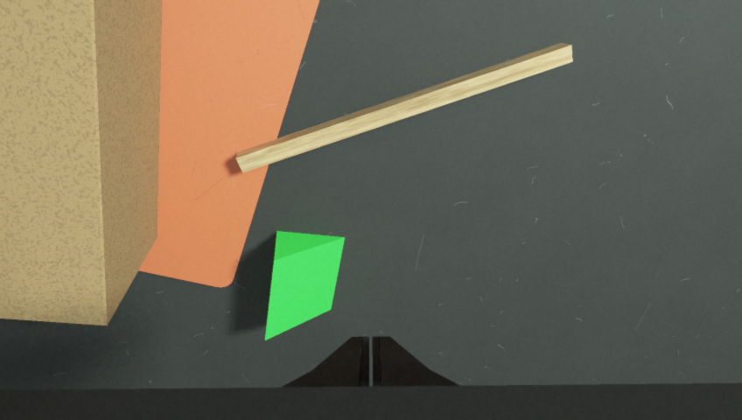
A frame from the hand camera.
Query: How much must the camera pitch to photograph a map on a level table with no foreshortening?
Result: About 29 deg.
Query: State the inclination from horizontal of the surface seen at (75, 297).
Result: About 0 deg.
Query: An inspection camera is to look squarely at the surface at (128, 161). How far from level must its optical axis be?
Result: About 0 deg.
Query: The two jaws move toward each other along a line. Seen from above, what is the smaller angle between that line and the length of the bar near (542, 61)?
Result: About 16 deg.
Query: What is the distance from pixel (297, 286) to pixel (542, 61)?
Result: About 20.3 cm.
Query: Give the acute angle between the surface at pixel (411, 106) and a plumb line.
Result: About 90 deg.
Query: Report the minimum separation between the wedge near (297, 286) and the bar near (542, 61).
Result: About 5.0 cm.
